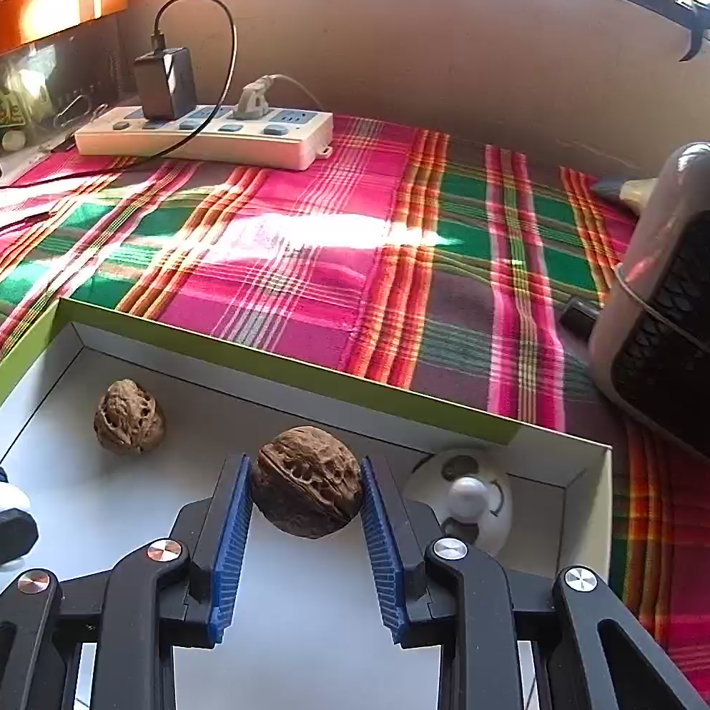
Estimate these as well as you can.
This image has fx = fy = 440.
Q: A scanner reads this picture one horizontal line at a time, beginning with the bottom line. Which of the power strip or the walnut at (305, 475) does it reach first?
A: The walnut
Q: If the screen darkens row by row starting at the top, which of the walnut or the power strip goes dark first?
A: The power strip
